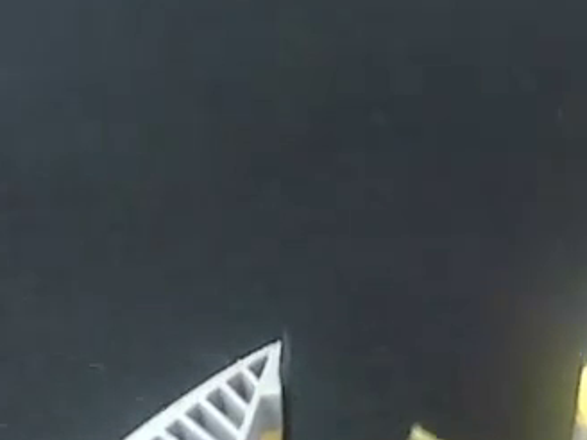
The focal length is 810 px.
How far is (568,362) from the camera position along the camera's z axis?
0.231 meters

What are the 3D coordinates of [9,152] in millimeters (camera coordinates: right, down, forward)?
(-90, -21, 273)

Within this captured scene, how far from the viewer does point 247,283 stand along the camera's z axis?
0.248m

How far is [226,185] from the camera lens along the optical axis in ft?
0.871

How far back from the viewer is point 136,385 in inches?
9.21

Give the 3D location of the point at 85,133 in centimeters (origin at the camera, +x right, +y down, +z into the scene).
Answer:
(-6.8, -2.8, 27.6)

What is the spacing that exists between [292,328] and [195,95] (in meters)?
0.092

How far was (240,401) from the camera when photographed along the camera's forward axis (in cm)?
10.6

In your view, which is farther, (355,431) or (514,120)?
(514,120)

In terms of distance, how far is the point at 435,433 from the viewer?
0.731 ft

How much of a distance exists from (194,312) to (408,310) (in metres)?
0.064

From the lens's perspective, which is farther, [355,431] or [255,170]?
[255,170]

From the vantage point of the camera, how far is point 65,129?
0.908ft

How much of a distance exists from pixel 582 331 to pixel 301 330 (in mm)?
83

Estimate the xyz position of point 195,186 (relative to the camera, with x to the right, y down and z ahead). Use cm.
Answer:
(-3.1, -1.1, 26.5)

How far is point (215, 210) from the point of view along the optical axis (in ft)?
0.856

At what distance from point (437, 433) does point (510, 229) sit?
70mm

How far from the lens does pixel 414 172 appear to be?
266 millimetres

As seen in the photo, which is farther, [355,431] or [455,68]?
[455,68]

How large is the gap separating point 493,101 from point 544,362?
0.314 ft

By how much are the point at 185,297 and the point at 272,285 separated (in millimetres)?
26
